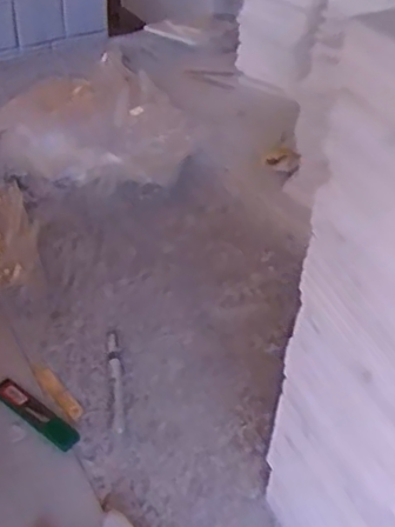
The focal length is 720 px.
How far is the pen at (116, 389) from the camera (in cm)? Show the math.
Edge pixels: (113, 330), (120, 434)
Actual size across the view: about 11.8 cm
Size in the image = sqrt((120 - 113)^2 + (434 - 330)^2) = 104 px
Depth = focal length * actual size / size in the image = 720 * 11.8 / 104 = 81.7 cm
